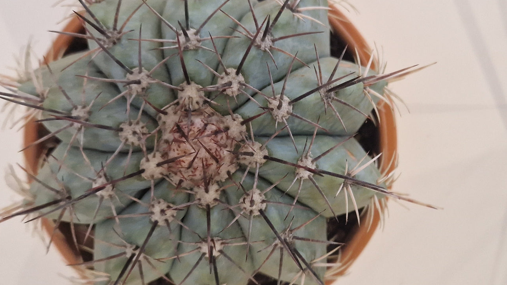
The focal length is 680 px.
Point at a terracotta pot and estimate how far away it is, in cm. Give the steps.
Pixel: (383, 141)
Opposite edges: (30, 122), (394, 167)
Apparent span = √((394 - 30)² + (167 - 122)²) = 367 px
Real span ≈ 12.3 cm
Depth = focal length × real span / apparent span = 680 × 12.3 / 367 = 22.8 cm
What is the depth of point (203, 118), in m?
0.17
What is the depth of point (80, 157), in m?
0.18
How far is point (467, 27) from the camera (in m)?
0.27
